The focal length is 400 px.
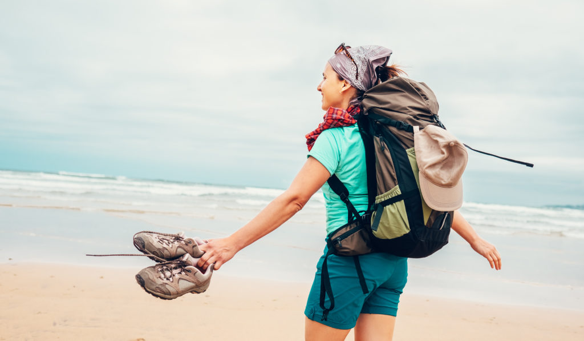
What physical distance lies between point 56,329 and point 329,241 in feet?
11.0

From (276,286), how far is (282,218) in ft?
14.9

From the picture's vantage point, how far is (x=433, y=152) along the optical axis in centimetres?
148

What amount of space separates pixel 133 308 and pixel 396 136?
154 inches

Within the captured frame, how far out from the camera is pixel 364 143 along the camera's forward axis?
5.33 feet

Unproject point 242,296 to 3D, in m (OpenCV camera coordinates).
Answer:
(-0.64, 1.64, 5.20)

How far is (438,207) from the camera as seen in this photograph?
149 centimetres

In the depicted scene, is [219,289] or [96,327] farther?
[219,289]

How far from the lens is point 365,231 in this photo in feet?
5.33

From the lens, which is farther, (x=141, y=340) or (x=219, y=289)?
(x=219, y=289)

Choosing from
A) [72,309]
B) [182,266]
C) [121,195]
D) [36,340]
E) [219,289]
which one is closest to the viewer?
[182,266]

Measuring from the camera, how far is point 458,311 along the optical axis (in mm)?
5312

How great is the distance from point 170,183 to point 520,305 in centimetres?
4203

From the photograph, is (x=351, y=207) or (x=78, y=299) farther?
(x=78, y=299)

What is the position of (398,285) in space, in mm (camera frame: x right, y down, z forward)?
(499, 535, 1869)

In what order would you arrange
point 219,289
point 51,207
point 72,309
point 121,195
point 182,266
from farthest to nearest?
point 121,195 > point 51,207 > point 219,289 > point 72,309 > point 182,266

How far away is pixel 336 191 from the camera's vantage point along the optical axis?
1662 millimetres

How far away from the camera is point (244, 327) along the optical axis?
4266 millimetres

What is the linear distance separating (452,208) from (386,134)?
1.23ft

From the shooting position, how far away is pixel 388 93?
1692 mm

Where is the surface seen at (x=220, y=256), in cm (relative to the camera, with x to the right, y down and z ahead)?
(-27, 33, 151)

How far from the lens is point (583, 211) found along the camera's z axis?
46406 millimetres

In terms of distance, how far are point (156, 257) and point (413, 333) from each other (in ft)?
12.7
